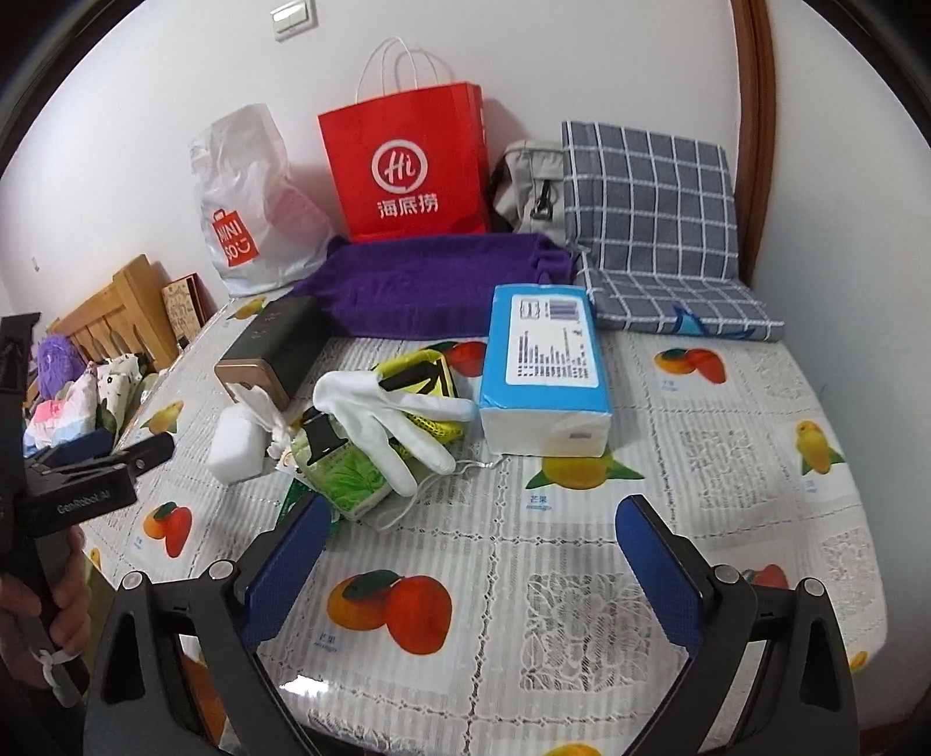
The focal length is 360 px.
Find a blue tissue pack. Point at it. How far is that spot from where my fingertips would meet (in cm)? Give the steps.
Where the fingertips would meet: pixel (475, 495), depth: about 12.9 cm
Blue tissue pack: pixel (544, 373), depth: about 24.3 cm
Ahead = object depth - fingertip depth = 24.3 - 12.9 = 11.4 cm
Right of the fingertips: about 4.8 cm
Down from the fingertips: about -5.2 cm
Straight-line distance = sqrt(ahead^2 + right^2 + down^2) = sqrt(11.4^2 + 4.8^2 + (-5.2)^2) = 13.4 cm
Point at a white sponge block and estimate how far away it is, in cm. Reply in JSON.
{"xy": [236, 445], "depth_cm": 25.6}
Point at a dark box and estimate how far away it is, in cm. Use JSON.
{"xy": [274, 343], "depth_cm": 30.7}
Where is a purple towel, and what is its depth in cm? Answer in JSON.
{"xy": [431, 280], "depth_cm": 46.9}
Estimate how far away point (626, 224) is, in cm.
39.4
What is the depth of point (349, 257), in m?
0.518
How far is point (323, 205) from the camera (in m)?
0.578
